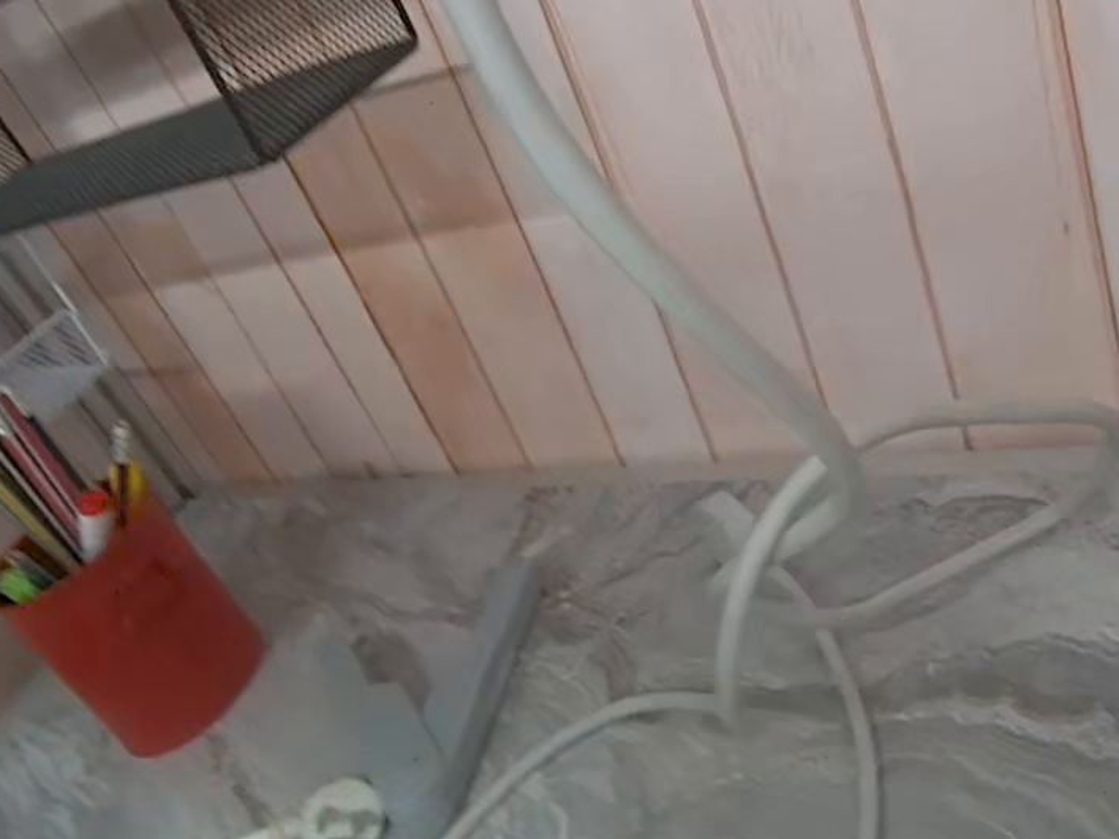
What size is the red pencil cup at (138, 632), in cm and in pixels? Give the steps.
Real span ~ 10.9 cm
Edge pixels: (88, 566), (208, 725)
Apparent span = sqrt((208 - 88)**2 + (725 - 566)**2) = 199 px
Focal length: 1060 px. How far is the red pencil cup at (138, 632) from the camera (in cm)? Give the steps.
Depth = focal length * real span / apparent span = 1060 * 10.9 / 199 = 58.1 cm
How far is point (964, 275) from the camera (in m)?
0.490
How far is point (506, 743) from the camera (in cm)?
50.0
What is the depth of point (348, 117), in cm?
58.0
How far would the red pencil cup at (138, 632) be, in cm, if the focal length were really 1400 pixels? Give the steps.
Depth = focal length * real span / apparent span = 1400 * 10.9 / 199 = 76.7 cm
